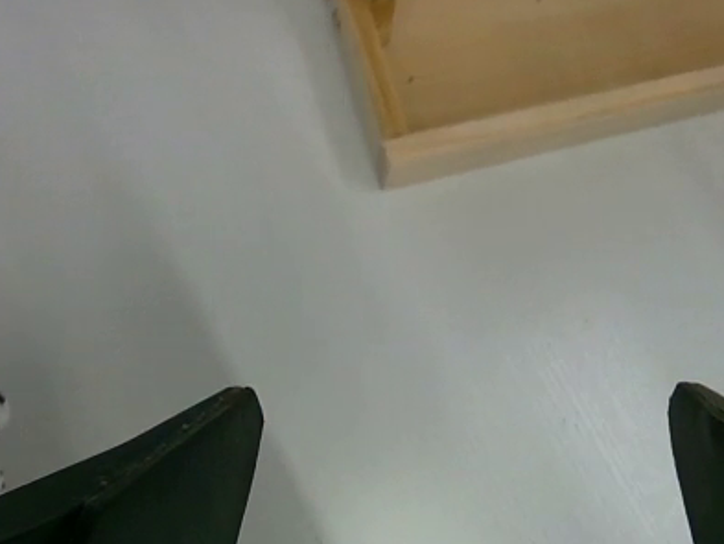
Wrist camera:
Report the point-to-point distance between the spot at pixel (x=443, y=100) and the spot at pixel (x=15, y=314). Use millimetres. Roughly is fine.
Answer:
294
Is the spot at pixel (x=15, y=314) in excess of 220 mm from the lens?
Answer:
yep
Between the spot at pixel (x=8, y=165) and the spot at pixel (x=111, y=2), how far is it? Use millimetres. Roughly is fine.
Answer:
123
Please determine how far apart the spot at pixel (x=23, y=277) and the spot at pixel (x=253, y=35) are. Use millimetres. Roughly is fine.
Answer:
208
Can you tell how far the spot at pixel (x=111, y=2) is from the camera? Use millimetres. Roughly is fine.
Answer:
491
